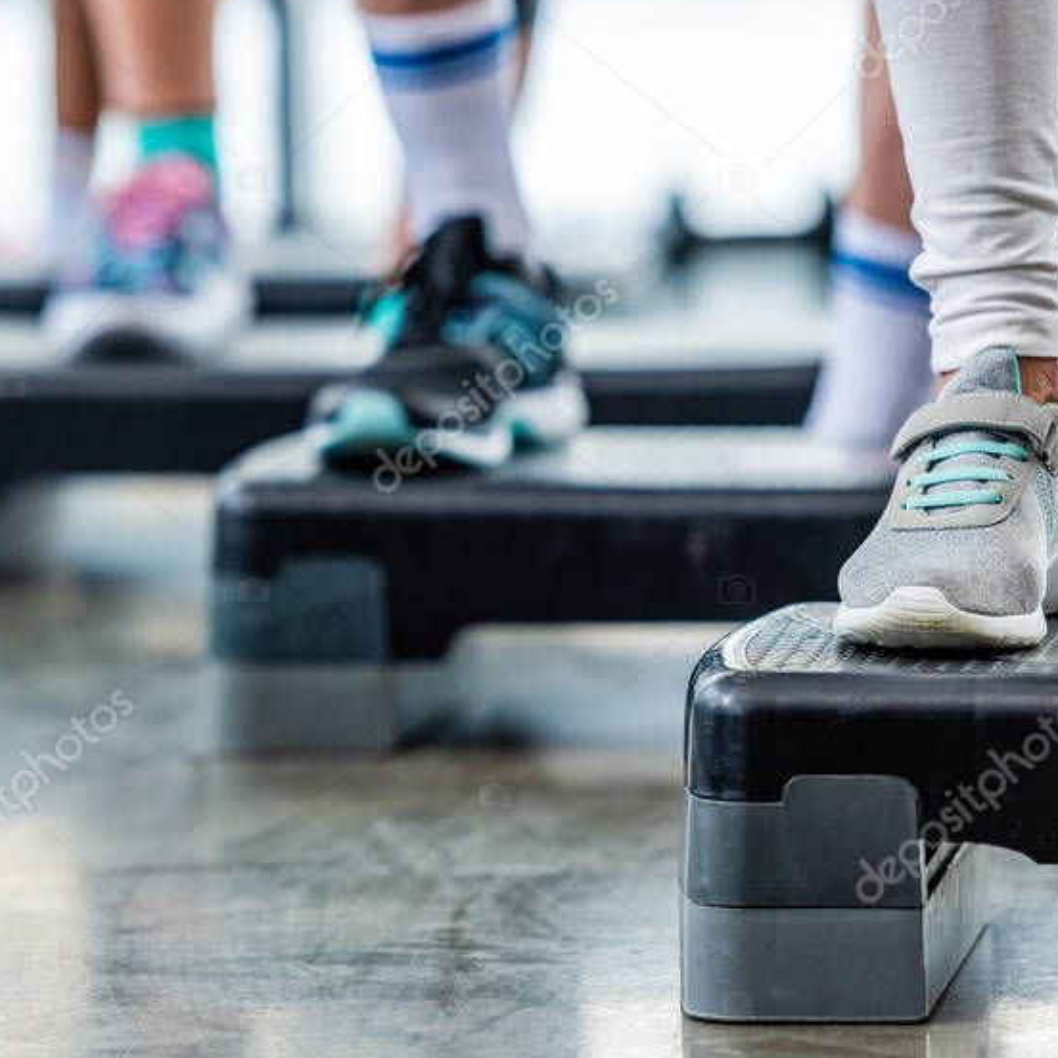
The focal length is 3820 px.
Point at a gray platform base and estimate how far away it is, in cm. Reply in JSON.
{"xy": [836, 951], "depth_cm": 156.4}
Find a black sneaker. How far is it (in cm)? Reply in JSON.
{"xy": [455, 365], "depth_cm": 203.5}
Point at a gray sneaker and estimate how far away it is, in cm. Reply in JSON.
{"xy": [976, 522], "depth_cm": 160.2}
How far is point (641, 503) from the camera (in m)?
1.98
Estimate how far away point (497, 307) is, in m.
2.10
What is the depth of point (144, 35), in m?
2.60
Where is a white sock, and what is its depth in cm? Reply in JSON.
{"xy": [455, 112], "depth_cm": 215.2}
